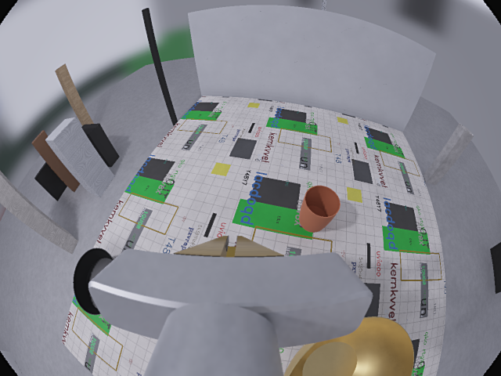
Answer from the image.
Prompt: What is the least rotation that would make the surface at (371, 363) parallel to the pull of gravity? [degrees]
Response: 38 deg

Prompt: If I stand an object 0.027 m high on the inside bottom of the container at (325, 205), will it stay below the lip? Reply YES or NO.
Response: YES

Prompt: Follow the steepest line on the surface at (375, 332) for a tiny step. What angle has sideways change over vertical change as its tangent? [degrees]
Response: 26 deg

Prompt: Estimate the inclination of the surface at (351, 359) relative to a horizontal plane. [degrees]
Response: 0 deg

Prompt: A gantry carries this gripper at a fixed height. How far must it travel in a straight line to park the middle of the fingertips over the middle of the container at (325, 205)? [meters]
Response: 0.135 m

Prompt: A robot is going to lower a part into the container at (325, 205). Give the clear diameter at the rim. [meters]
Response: 0.051 m

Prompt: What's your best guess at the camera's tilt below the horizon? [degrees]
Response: 54 deg

